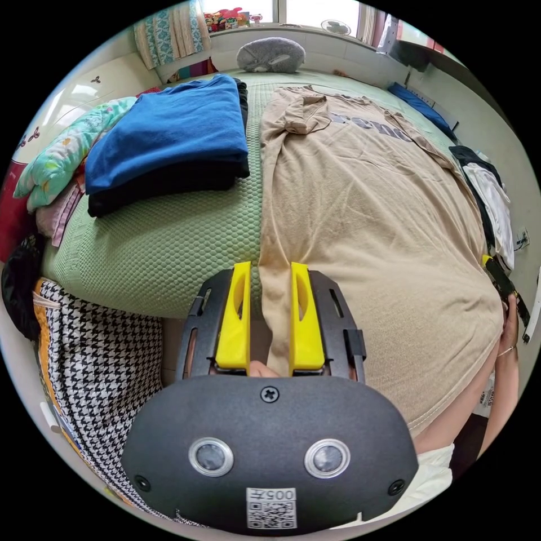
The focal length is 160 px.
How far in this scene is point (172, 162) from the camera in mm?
143

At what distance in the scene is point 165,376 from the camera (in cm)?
54.9

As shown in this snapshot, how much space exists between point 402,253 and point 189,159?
0.991 feet

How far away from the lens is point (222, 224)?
19.0 centimetres

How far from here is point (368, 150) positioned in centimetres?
21.7

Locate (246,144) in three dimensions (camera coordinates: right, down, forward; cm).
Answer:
(-3.6, -17.0, 16.5)

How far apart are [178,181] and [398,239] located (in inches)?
12.34

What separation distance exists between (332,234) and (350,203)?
57mm

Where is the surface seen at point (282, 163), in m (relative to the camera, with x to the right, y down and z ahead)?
(0.012, -0.168, 0.208)

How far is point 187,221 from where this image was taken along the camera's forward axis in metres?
0.19

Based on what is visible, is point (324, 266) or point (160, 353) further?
point (160, 353)

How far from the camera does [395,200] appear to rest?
186 millimetres

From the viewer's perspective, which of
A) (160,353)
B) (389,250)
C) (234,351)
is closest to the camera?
(234,351)

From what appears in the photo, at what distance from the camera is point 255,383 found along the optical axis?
0.05m

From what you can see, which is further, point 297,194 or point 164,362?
point 164,362

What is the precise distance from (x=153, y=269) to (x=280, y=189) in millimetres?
206

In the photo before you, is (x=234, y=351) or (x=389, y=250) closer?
(x=234, y=351)

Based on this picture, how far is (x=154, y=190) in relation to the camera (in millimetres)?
174

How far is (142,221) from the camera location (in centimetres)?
18.3

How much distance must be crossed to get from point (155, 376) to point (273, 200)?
79.7cm

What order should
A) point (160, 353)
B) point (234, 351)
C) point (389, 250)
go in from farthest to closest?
point (160, 353)
point (389, 250)
point (234, 351)

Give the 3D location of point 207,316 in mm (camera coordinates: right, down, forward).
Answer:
(-36, 23, 79)

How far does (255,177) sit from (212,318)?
8.01 inches
